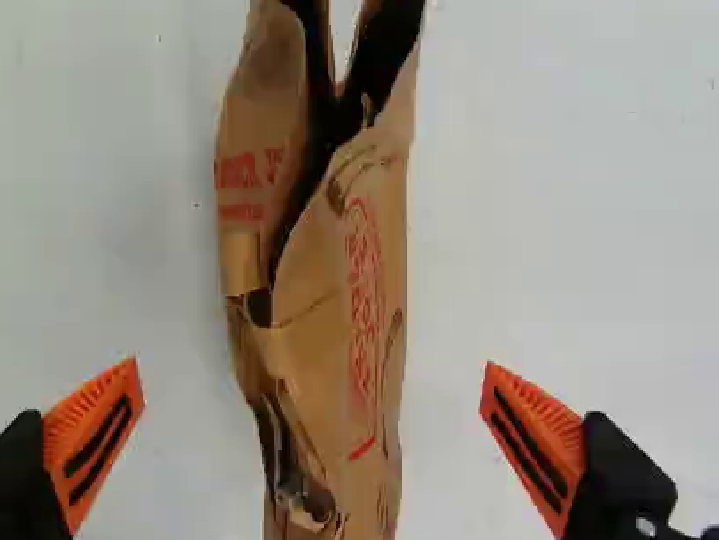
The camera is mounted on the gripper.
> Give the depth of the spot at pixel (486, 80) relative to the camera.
43.4 cm
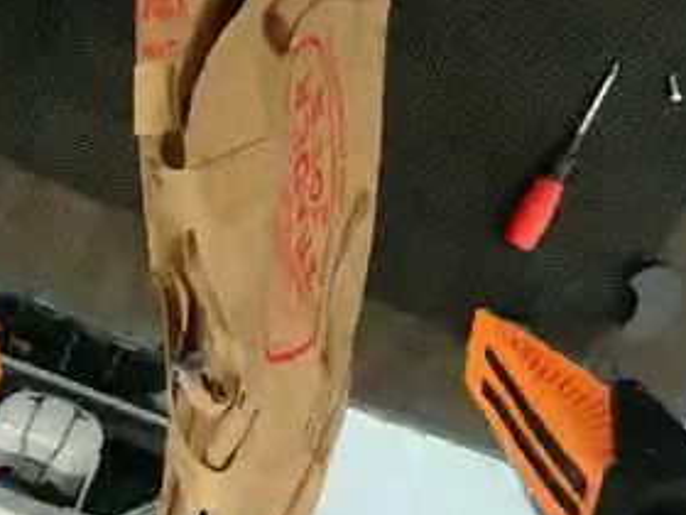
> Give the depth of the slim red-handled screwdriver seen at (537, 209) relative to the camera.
54.0 cm
